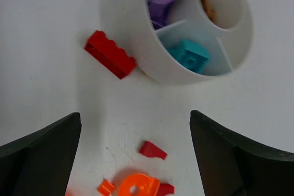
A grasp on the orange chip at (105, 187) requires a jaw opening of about 1.6 cm.
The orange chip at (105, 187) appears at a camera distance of 24.7 cm.
